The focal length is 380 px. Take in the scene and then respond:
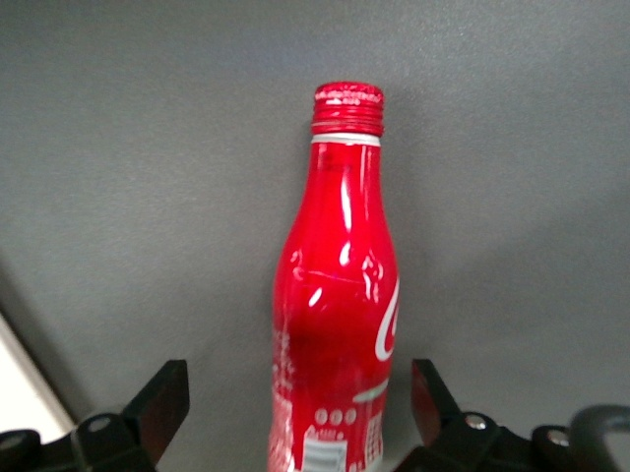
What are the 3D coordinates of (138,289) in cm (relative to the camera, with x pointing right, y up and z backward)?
(-9.2, -2.7, -19.1)

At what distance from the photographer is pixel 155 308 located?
0.629 ft

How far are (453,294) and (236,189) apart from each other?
4.51 inches

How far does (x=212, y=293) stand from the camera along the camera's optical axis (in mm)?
189

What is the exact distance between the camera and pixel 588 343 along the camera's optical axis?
0.593ft

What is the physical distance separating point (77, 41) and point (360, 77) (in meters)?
0.132

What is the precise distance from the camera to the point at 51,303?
195 millimetres

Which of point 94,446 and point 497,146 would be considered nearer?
point 94,446

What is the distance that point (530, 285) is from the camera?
178 mm

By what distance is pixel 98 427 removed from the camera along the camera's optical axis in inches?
3.75

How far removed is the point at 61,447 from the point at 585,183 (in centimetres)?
21.4

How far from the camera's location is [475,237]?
0.176m

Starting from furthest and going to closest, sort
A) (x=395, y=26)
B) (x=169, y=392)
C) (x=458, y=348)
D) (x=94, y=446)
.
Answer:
(x=458, y=348), (x=395, y=26), (x=169, y=392), (x=94, y=446)

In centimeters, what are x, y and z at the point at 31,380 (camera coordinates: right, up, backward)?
(-15.1, -7.5, -19.7)

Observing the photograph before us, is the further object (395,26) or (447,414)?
(395,26)

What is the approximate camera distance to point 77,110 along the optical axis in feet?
0.586

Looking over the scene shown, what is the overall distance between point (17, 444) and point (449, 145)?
0.583ft

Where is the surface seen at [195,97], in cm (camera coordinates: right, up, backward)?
(-5.7, 6.4, -17.4)

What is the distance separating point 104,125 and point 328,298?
0.448 feet

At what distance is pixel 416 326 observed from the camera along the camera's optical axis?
185mm

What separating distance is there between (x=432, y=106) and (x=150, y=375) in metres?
0.193

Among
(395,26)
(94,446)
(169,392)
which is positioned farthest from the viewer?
(395,26)

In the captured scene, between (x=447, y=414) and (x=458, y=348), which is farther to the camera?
(x=458, y=348)
